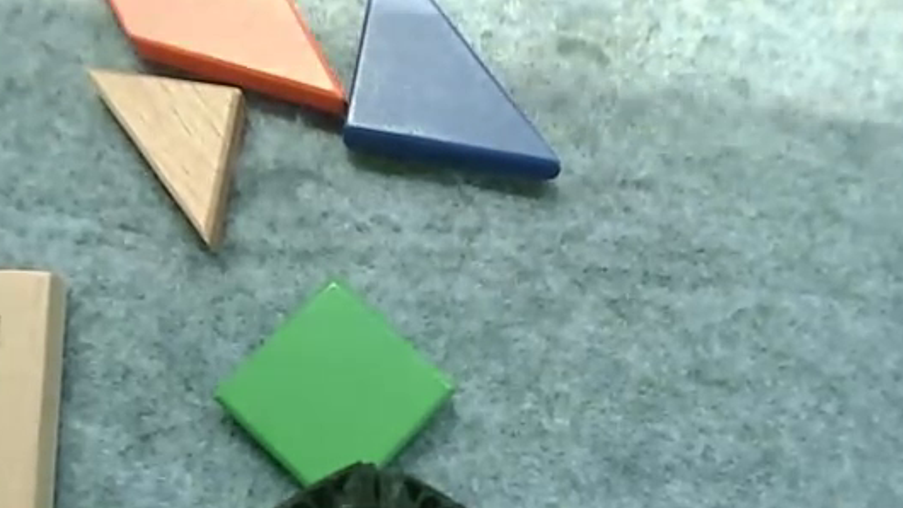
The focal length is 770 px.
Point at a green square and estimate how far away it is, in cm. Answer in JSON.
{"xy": [336, 392], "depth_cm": 15.6}
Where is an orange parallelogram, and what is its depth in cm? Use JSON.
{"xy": [212, 16], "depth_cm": 17.0}
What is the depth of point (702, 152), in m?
0.180
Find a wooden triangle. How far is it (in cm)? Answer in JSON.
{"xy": [184, 123], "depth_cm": 16.5}
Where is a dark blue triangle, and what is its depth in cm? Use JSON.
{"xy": [428, 101], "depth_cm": 16.8}
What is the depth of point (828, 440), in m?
0.171
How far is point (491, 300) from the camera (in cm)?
17.2
